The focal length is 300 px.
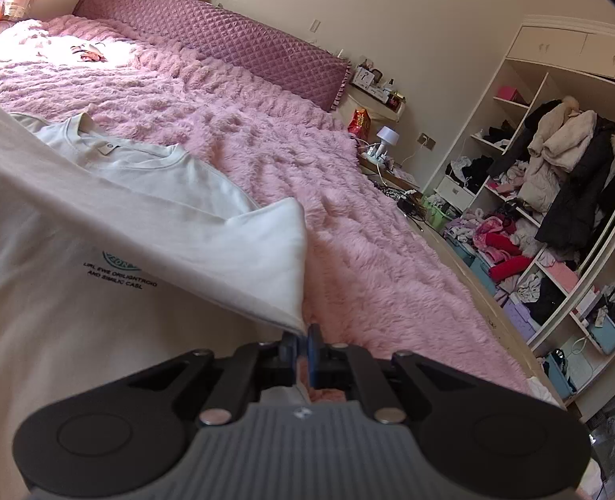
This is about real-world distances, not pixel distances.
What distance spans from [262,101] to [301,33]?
92.1 cm

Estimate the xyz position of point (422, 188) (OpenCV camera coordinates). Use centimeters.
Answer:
(105.5, -56.3, 254.2)

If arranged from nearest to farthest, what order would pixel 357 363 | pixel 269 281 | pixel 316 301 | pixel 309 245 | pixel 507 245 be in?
pixel 357 363 → pixel 269 281 → pixel 316 301 → pixel 309 245 → pixel 507 245

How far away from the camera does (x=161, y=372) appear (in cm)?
7.2

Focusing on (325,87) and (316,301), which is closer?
(316,301)

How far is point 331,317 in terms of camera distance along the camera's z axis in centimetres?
24.8

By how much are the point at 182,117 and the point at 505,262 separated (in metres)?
1.871

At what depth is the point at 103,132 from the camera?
0.322 metres

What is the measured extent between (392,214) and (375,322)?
1.971 ft

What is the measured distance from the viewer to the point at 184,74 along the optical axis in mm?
1153

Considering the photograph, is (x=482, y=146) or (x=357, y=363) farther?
(x=482, y=146)

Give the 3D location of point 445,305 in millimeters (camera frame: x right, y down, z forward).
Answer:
(183, 72, 358)

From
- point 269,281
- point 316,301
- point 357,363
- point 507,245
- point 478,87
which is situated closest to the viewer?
point 357,363

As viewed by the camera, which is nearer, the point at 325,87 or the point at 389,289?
the point at 389,289

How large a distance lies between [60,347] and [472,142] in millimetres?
2929

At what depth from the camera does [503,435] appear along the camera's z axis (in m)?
0.041

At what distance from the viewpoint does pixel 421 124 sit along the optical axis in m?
2.195

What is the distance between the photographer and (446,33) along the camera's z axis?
1735mm

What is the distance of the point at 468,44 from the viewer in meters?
1.783

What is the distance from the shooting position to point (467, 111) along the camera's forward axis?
2.165 metres

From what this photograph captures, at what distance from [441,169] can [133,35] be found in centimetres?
264.3

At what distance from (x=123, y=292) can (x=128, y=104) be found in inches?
22.64

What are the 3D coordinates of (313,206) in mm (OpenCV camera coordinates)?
(9, -61, 418)
